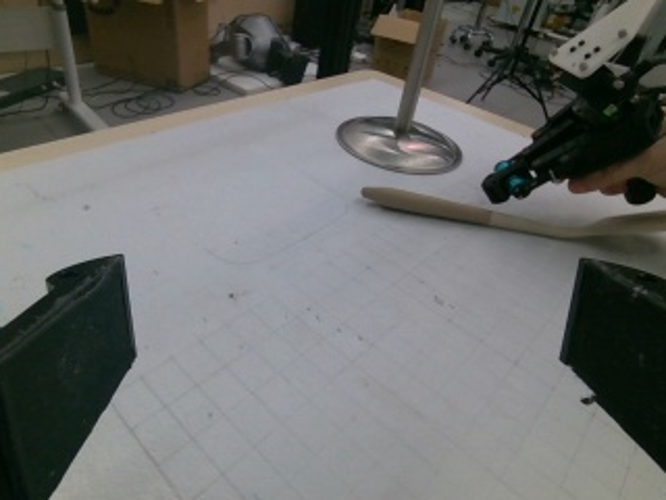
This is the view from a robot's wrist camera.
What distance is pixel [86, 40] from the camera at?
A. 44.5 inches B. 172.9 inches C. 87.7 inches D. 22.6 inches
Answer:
C
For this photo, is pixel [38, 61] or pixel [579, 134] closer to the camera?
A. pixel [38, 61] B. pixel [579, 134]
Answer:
B
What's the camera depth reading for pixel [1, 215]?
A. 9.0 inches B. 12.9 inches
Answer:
B
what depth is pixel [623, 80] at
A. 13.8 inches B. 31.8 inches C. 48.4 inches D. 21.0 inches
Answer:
A
